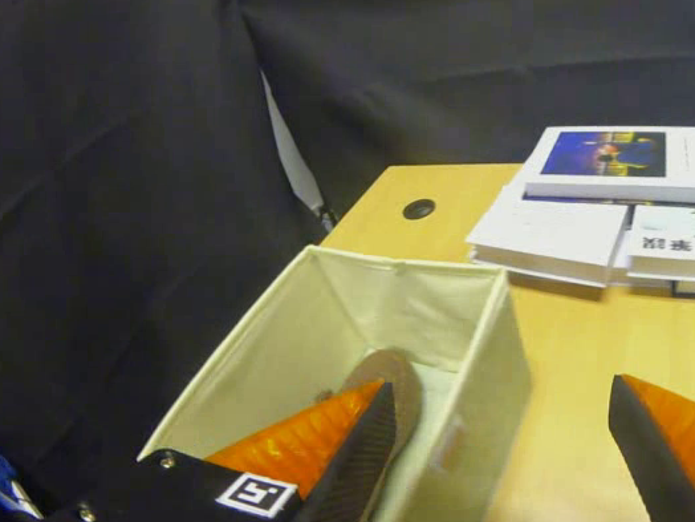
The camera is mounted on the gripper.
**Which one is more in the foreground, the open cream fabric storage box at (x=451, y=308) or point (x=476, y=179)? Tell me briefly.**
The open cream fabric storage box at (x=451, y=308), it seems.

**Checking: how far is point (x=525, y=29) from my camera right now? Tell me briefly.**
About 57.0 cm from the camera.

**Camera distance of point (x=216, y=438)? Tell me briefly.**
Looks like 31.8 cm.

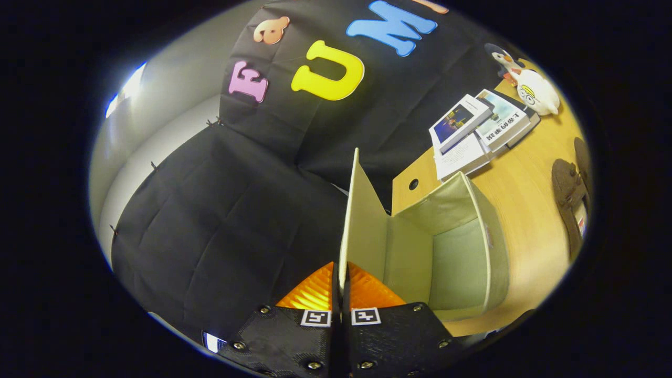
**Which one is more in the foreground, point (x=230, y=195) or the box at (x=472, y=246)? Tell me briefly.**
The box at (x=472, y=246), it seems.

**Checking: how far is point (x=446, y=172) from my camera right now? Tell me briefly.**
About 41.0 cm from the camera.

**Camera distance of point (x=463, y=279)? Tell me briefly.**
Looks like 24.3 cm.

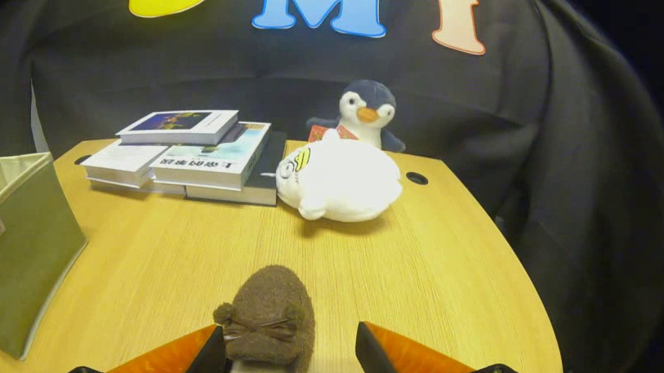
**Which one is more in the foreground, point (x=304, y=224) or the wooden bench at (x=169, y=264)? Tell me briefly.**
The wooden bench at (x=169, y=264), it seems.

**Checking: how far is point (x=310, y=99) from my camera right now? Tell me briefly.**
About 72.0 cm from the camera.

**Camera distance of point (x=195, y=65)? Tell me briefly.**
Looks like 61.4 cm.

